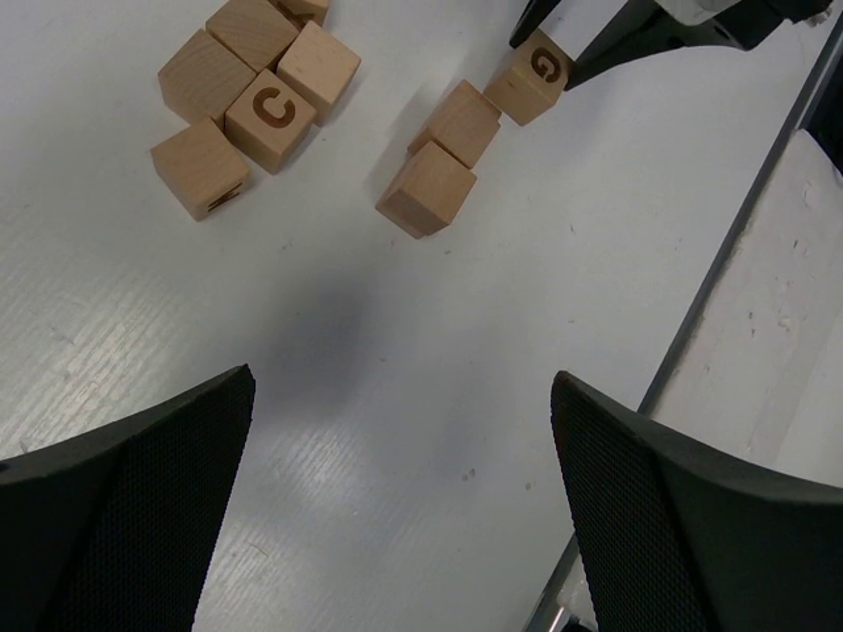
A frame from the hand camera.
1. Rotate this picture by 180°. Which side is the plain top cube @ column 464, row 124 on relative to the plain light-tan wooden cube @ column 318, row 65, left or right?
[a] left [b] right
[a]
2. If a robot wrongly reported which side of the plain top cube @ column 464, row 124 the plain light-tan wooden cube @ column 318, row 65 is on, what did it report, right or left?
[a] left [b] right
[b]
